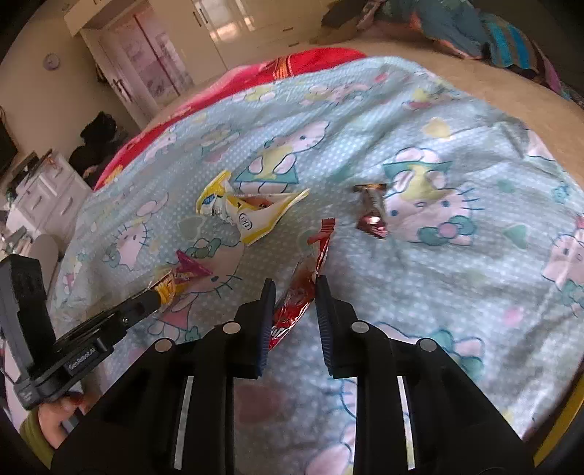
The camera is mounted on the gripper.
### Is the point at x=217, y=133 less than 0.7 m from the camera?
yes

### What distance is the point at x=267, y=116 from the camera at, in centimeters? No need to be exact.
roughly 33 cm

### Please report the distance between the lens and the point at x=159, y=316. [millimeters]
roughly 167 mm

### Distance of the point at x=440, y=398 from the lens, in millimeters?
roughly 41 mm

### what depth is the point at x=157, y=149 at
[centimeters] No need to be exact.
roughly 41 cm

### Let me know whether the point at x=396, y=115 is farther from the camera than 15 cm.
yes

